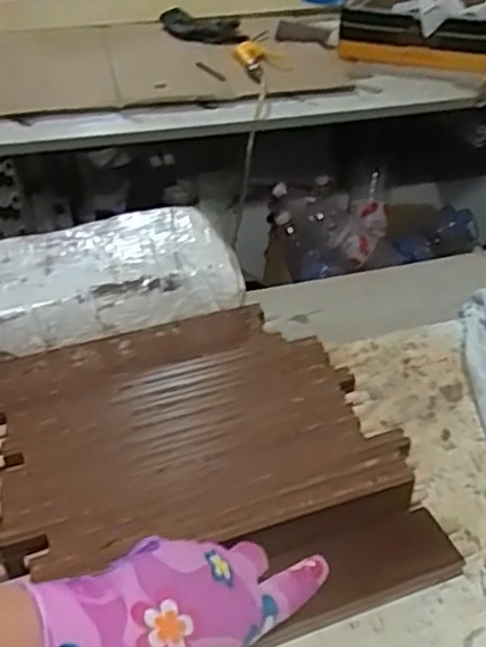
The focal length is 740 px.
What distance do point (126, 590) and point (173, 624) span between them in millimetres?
29

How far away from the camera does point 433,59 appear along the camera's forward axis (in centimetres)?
134.8

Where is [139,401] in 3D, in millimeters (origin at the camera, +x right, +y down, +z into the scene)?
(-79, 60, 574)

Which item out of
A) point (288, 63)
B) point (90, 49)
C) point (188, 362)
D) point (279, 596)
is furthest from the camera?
point (90, 49)

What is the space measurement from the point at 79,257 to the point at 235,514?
0.923ft

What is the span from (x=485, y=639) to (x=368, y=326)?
13.95 inches

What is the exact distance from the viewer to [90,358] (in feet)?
2.047

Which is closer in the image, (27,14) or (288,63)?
(288,63)

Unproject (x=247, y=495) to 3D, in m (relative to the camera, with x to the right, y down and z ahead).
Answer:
(0.003, 0.115, 0.503)

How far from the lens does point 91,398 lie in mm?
582

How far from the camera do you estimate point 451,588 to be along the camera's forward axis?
1.643 feet

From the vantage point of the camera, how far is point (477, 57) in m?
1.325

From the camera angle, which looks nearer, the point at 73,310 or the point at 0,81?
the point at 73,310

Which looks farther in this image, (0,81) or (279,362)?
(0,81)

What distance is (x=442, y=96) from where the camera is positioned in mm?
1276

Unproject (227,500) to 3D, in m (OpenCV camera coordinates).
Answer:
(-0.011, 0.118, 0.499)

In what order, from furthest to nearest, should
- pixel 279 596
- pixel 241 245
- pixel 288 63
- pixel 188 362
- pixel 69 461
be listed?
pixel 241 245, pixel 288 63, pixel 188 362, pixel 69 461, pixel 279 596

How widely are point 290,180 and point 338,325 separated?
947 millimetres

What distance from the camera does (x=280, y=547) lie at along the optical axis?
0.489 m

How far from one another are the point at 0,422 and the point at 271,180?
1159mm

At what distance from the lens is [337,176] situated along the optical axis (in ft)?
5.437

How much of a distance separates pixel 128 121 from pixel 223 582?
38.95 inches

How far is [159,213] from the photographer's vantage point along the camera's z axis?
2.305 feet
